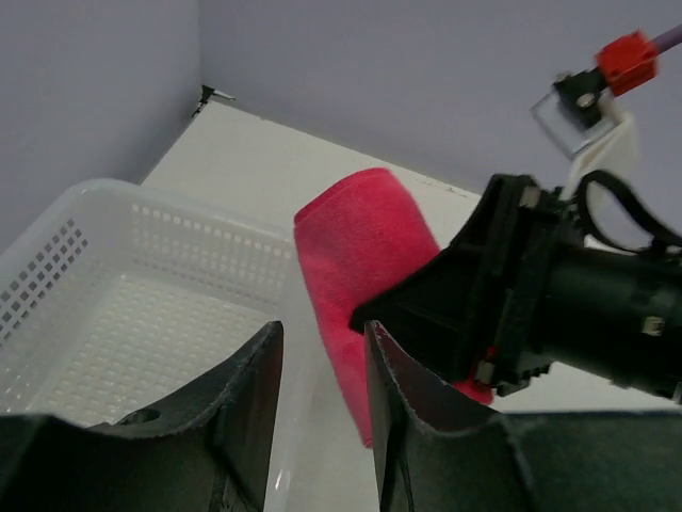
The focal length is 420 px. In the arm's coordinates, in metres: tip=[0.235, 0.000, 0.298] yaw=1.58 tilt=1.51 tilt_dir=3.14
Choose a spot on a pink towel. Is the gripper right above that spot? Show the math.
Pink towel: at (363, 237)
Spot straight below the gripper: (258, 481)
Offset right in the picture ≈ 0.027 m
Offset up in the picture ≈ 0.077 m
Picture right, in the arm's axes = (cos(yaw), sin(yaw)) = (cos(1.58), sin(1.58)) = (-0.009, 1.000)
Picture up, in the arm's axes = (-sin(yaw), cos(yaw)) = (-1.000, -0.009)
Move = offset right × picture right + offset up × picture up = 0.027 × (-0.009, 1.000) + 0.077 × (-1.000, -0.009) = (-0.077, 0.026) m
New position = tip + move = (0.235, 0.000) + (-0.077, 0.026) = (0.158, 0.026) m
Distance to move = √((-0.077)² + 0.026²) = 0.081 m
Lined up (within 0.02 m)? 0.081 ≥ 0.02, so no
